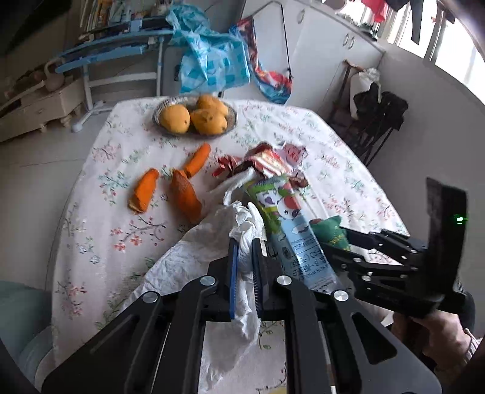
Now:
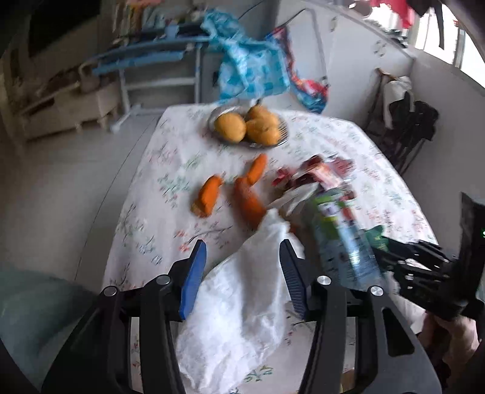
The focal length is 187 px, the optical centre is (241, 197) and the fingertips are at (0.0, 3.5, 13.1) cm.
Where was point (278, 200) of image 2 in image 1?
[212, 191]
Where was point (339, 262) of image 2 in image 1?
[284, 259]
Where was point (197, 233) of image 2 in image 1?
[132, 230]
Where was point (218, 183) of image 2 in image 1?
[155, 177]
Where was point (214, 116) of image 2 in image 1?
[160, 108]
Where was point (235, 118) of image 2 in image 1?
[179, 109]
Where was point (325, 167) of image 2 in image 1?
[270, 154]
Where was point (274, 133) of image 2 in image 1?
[219, 122]
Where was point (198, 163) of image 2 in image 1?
[139, 157]
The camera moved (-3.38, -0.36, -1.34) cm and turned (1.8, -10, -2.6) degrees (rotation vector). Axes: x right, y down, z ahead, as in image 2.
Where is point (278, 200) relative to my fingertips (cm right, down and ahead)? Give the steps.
In image 1: (212, 191)
Lens distortion: small
Without the rotation = (212, 191) rotated by (-1.8, 10, 2.6) degrees = (245, 196)
Disparity in x = 245 − 278 = -33 px
Pixels from centre = 245 − 241 = 4 px
Depth = (focal length × move right − pixels from centre × move ahead) / disparity = (187 × (-3.38) − 4 × (-1.34)) / (-33) = (-632.06 − (-5.36)) / (-33) = -626.7 / (-33) = 19.0 cm
Right of the camera = (x − centre x) × depth / focal length = (278 − 241) × 19.0 / 187 = 3.8 cm
Down from the camera = (y − centre y) × depth / focal length = (200 − 197) × 19.0 / 187 = 0.3 cm
Offset = (right, down, depth) − fingertips = (3.8, 0.3, 19.0) − (0.0, 3.5, 13.1) = (3.8, -3.2, 5.9) cm
Between the fingers? no
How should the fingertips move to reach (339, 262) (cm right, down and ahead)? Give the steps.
In image 1: (284, 259)
Lens distortion: too large to triangulate
Depth ≈ 13.8 cm
Right of the camera ≈ 8.5 cm
Down from the camera ≈ 5.7 cm
Offset = (right, down, depth) − fingertips = (8.5, 5.7, 13.8) − (0.0, 3.5, 13.1) = (8.5, 2.2, 0.7) cm
Between the fingers? no
